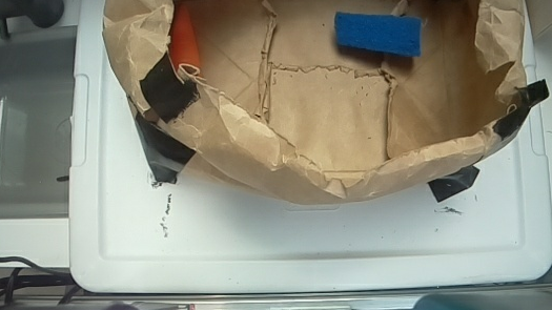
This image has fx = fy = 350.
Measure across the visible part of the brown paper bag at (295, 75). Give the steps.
Physical size ≈ 22.8 cm
Edges: (117, 75), (525, 75)
Size in the image = 525 - 117 = 408 px
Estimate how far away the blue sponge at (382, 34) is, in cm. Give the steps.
Physical size ≈ 6.6 cm
Edges: (336, 31), (420, 37)
Size in the image = sqrt((420 - 336)^2 + (37 - 31)^2) = 84 px
Depth = focal length * physical size / size in the image = 350 * 6.6 / 84 = 27.5 cm
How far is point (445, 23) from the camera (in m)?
0.286
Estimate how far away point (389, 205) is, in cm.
29.1
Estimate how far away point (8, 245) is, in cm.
30.0
